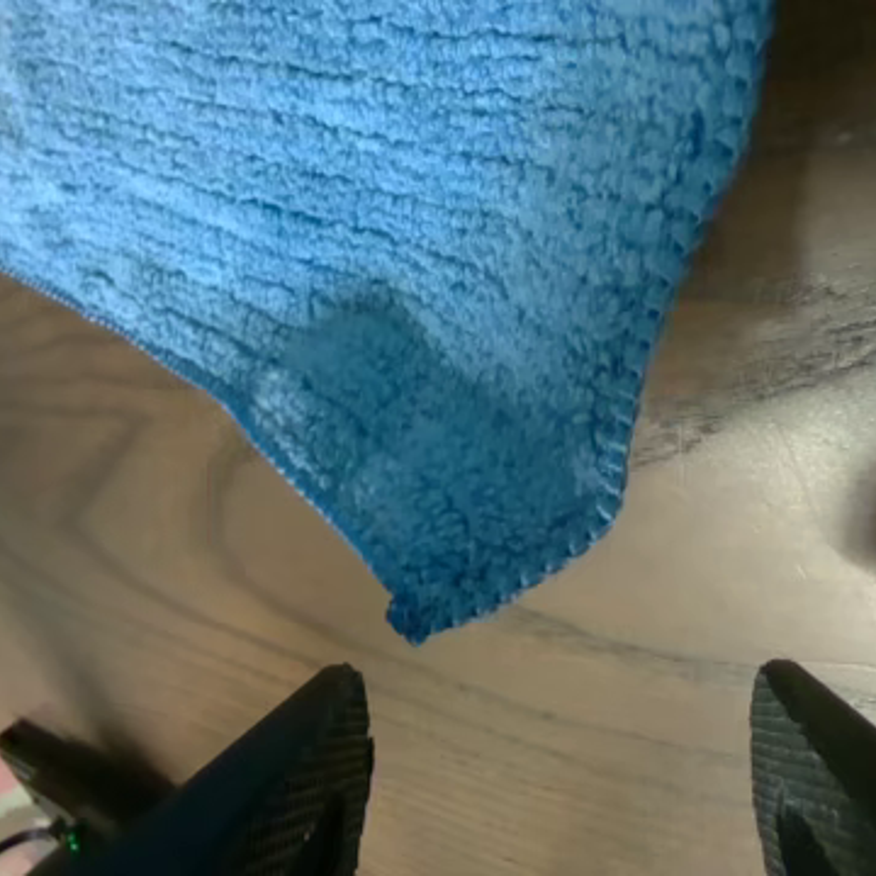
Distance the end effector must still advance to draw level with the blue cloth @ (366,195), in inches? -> 1.9in ahead.
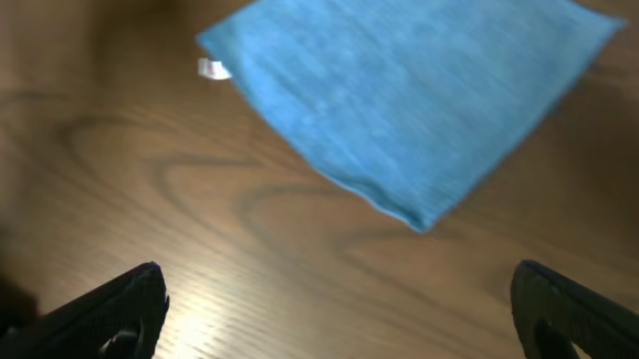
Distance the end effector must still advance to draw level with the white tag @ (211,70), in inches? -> 12.0in ahead.
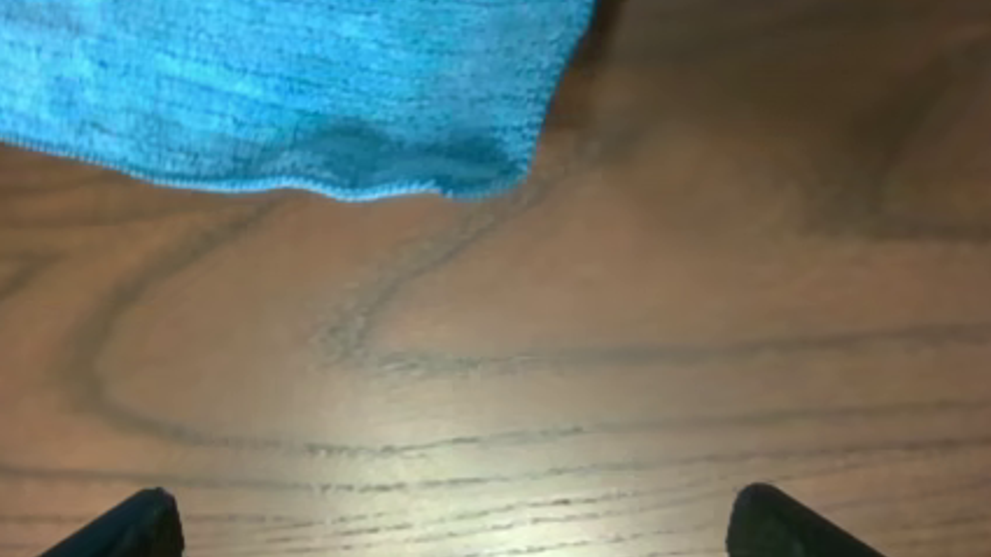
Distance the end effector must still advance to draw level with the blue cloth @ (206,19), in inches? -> 6.3in ahead.
